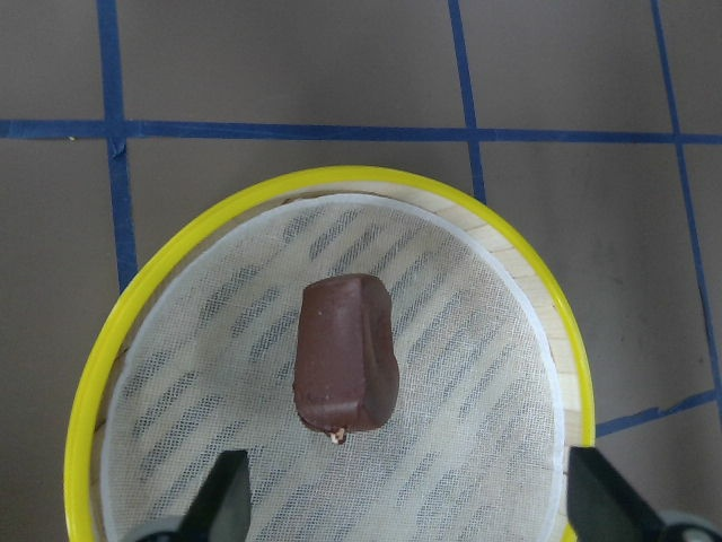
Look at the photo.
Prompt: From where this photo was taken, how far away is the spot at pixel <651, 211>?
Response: 18.1 in

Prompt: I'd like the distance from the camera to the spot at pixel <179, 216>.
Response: 11.8 in

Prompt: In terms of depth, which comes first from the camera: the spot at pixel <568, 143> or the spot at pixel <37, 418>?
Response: the spot at pixel <37, 418>

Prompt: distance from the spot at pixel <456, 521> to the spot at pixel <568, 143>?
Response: 12.2 in

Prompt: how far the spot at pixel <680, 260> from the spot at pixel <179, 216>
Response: 16.8 in

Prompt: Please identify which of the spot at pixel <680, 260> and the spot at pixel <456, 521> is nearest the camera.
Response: the spot at pixel <456, 521>

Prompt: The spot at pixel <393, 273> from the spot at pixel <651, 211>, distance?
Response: 12.6 in

